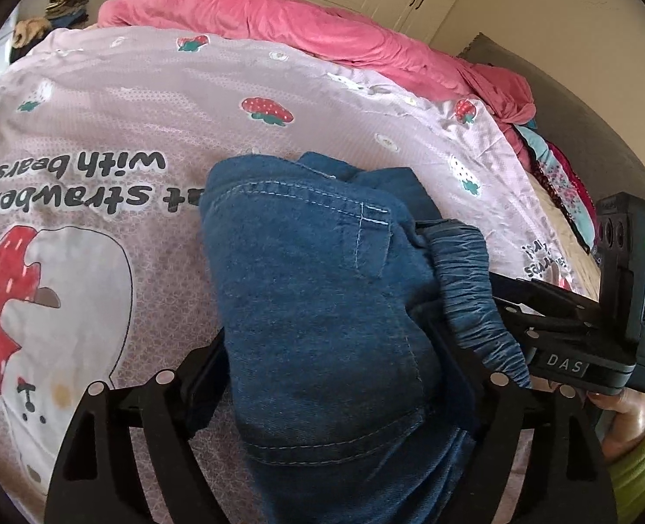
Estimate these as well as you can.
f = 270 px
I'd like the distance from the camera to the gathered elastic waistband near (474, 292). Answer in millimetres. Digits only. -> 105
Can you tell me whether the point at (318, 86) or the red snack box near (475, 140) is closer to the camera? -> can't see any red snack box
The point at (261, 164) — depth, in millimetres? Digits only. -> 118
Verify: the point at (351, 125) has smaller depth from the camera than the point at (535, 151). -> yes
